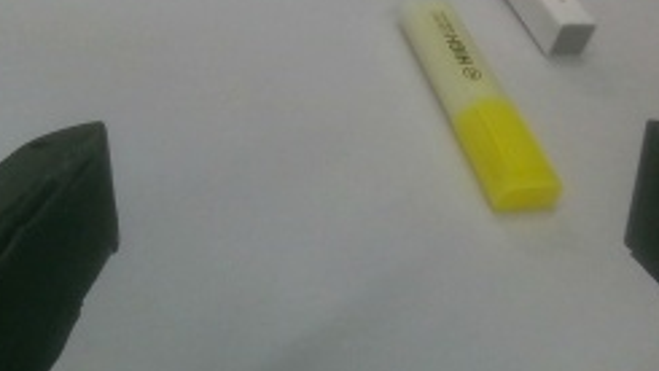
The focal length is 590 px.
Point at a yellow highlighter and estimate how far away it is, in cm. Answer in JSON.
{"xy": [515, 170], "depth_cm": 19.2}
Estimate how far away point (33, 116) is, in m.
0.20
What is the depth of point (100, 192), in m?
0.09
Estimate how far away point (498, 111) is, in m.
0.21
